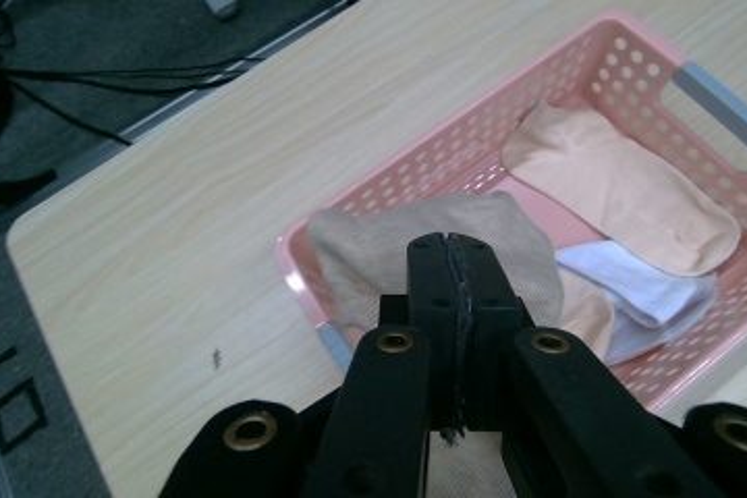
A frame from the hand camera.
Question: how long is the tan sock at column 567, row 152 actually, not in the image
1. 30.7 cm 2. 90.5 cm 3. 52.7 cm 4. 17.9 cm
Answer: 4

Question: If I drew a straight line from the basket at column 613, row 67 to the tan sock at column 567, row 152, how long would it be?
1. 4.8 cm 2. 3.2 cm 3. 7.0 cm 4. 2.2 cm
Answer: 3

